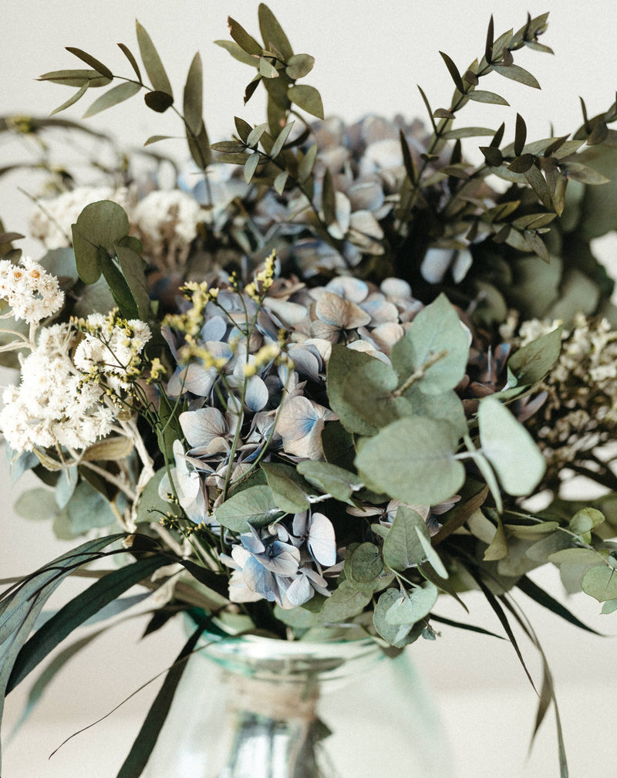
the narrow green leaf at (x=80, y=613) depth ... 56.6 centimetres
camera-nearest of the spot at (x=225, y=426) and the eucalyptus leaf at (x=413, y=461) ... The eucalyptus leaf at (x=413, y=461)
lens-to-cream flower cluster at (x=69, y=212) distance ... 68.6 centimetres
